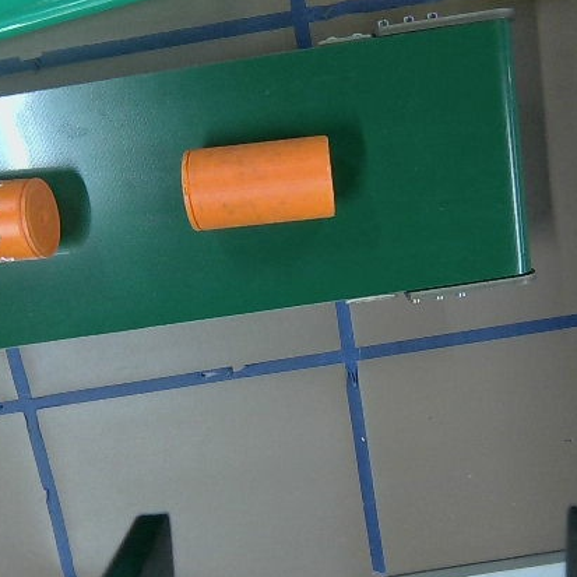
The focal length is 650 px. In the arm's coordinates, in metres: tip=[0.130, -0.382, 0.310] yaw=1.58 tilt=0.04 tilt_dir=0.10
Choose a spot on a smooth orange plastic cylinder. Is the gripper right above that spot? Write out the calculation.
Smooth orange plastic cylinder: pixel (263, 182)
Spot straight below the gripper: (332, 303)
Error right in the image ≈ -0.038 m
Error up in the image ≈ 0.087 m
Image right, in the arm's axes = (cos(yaw), sin(yaw)) = (cos(1.58), sin(1.58)) = (-0.009, 1.000)
Image up, in the arm's axes = (-sin(yaw), cos(yaw)) = (-1.000, -0.009)
Move = error right × image right + error up × image up = -0.038 × (-0.009, 1.000) + 0.087 × (-1.000, -0.009) = (-0.087, -0.039) m
New position = tip + move = (0.130, -0.382) + (-0.087, -0.039) = (0.043, -0.421) m
Length of the move = √((-0.087)² + (-0.039)²) = 0.095 m
Lined up (within 0.02 m)? 0.095 ≥ 0.02, so no
